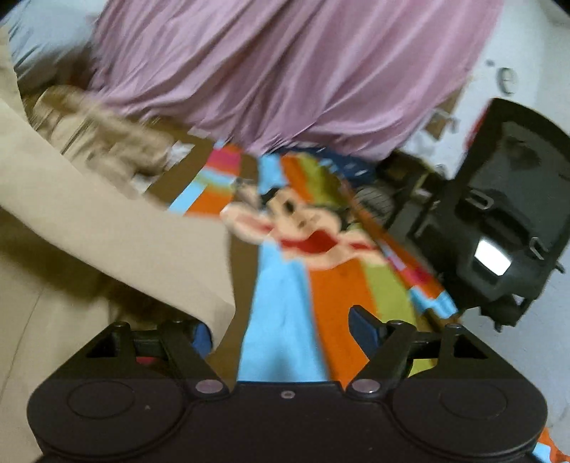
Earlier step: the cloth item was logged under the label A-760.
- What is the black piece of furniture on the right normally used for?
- Sitting on
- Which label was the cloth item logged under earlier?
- The cloth item was logged under the label A-760.
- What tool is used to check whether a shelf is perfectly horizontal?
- A spirit level
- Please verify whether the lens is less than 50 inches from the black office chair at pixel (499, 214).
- Yes.
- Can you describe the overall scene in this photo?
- The photo shows a surface covered with a colorful patterned blanket, with beige fabric on the left and a pinkish-purple cloth piled at the back. A black chair stands on the right near a light-colored wall. Dark gripper parts are visible along the bottom edge.
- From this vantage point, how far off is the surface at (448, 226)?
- That's 26.7 inches.
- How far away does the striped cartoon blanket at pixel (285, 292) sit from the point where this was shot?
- Estimated at 12.3 inches.
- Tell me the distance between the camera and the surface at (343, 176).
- Estimated at 38.7 inches.
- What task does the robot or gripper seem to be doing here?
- It seems to be handling a piece of beige fabric, perhaps to fold or move it.
